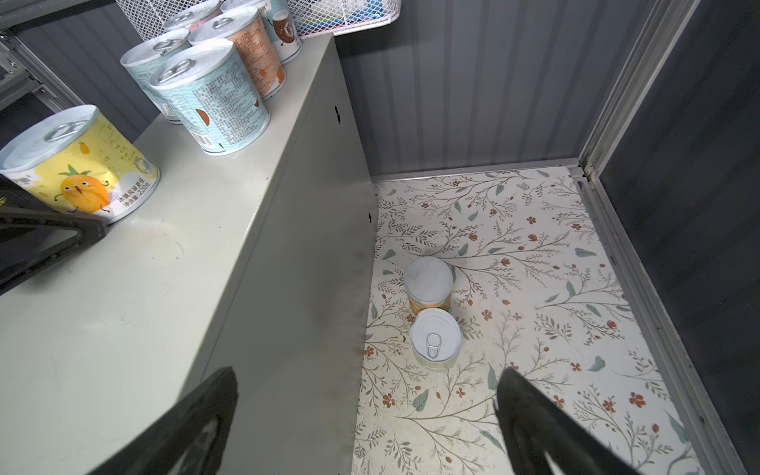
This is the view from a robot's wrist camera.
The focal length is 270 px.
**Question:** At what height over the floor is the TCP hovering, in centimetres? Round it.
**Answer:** I'd estimate 37 centimetres.

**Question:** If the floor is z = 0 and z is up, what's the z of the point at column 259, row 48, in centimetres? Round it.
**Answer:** Its height is 39 centimetres.

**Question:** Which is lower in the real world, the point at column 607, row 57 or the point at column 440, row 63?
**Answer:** The point at column 607, row 57 is lower.

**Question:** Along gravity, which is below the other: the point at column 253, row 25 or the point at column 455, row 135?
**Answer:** It's the point at column 455, row 135.

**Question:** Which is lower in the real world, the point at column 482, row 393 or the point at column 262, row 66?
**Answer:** The point at column 482, row 393 is lower.

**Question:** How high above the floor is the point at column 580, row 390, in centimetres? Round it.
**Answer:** Its height is 0 centimetres.

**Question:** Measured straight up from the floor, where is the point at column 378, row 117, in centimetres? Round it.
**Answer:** Its height is 14 centimetres.

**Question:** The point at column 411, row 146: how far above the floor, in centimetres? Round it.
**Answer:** Its height is 6 centimetres.

